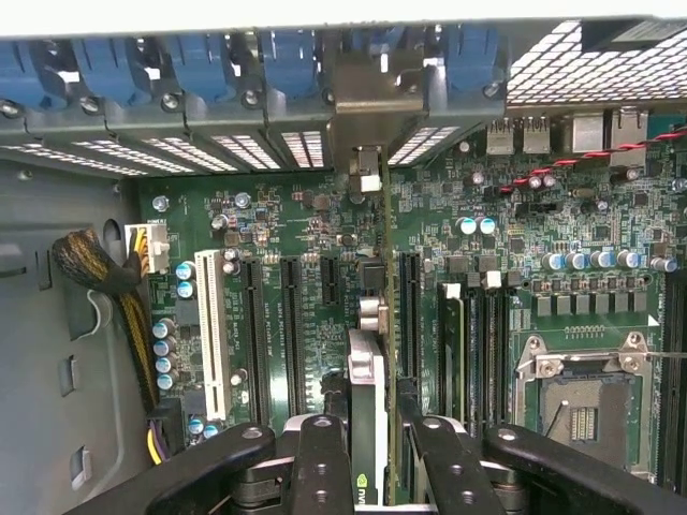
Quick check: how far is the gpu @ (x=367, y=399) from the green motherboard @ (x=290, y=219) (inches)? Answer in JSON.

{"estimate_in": 4.5}

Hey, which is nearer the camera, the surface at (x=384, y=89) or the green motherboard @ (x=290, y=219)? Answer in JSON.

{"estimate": "surface at (x=384, y=89)"}

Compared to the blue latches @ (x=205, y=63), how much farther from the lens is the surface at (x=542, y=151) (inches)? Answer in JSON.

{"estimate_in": 4.3}

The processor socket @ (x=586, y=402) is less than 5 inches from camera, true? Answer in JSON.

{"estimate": false}

